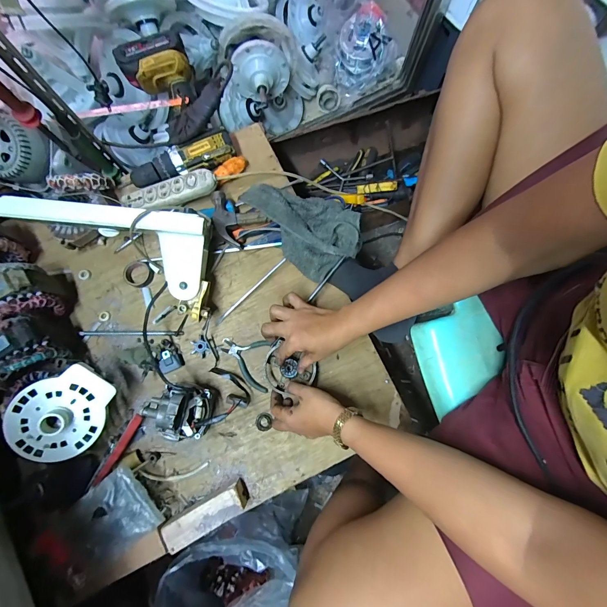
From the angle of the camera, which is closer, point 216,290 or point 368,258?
point 216,290

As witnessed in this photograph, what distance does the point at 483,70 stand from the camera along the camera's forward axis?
348 millimetres

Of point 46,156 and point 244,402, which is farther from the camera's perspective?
point 46,156

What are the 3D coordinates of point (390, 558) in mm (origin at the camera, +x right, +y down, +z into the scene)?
(90, 267, 325)

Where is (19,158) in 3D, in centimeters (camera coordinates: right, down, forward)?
(-51.1, -26.1, 56.0)

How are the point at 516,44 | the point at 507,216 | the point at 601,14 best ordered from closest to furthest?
the point at 507,216 < the point at 516,44 < the point at 601,14

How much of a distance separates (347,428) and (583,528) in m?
0.228

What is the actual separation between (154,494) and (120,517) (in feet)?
0.173

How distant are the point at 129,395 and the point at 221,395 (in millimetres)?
155

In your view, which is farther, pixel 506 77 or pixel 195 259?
pixel 195 259

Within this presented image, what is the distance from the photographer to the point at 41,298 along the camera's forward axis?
0.483 meters

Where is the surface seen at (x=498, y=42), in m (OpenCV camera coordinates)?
(0.210, -0.280, 0.335)

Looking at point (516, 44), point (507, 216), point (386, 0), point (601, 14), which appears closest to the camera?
point (507, 216)

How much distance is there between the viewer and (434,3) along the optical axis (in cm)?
63.8

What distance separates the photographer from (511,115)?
0.363m

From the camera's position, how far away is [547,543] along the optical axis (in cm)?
23.8

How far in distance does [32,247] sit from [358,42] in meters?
0.827

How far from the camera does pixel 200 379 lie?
53.7 centimetres

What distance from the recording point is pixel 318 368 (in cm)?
54.3

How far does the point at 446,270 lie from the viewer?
1.141 ft

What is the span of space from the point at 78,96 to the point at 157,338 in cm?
52.2

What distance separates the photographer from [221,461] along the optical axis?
51.3 centimetres

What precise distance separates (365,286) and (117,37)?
650mm
